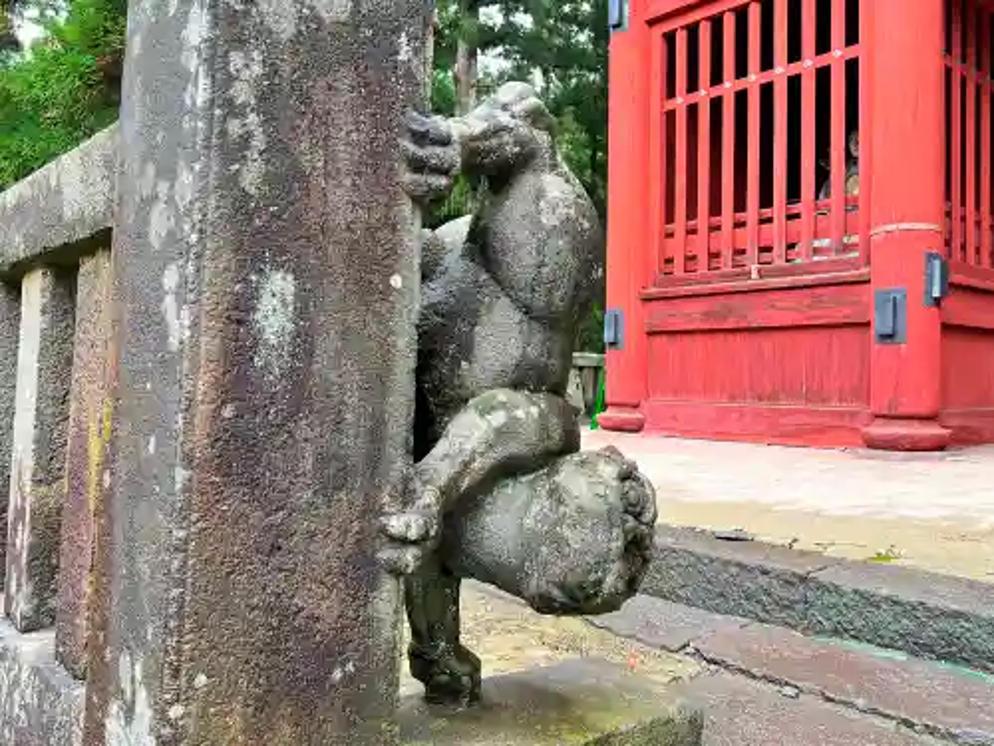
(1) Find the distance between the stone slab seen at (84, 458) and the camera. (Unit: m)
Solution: 1.803 meters
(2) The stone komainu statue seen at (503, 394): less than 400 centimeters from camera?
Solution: yes
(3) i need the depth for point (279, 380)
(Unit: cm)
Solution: 152.0 centimeters
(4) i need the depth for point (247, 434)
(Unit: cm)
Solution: 149.8 centimeters
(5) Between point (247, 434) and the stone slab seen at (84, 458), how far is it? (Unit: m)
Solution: 0.412 meters
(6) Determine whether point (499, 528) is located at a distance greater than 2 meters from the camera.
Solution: no
